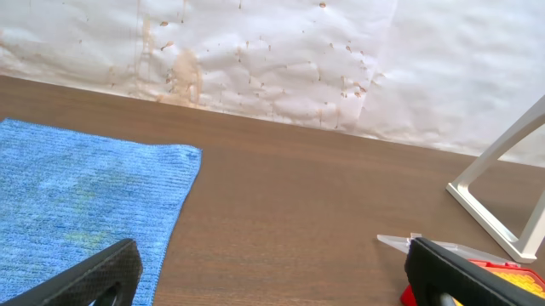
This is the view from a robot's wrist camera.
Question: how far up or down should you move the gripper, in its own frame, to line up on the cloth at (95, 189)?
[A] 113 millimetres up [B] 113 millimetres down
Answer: [B]

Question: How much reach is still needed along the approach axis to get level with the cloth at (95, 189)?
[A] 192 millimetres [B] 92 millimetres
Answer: [A]

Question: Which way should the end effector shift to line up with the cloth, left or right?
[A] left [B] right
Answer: [A]

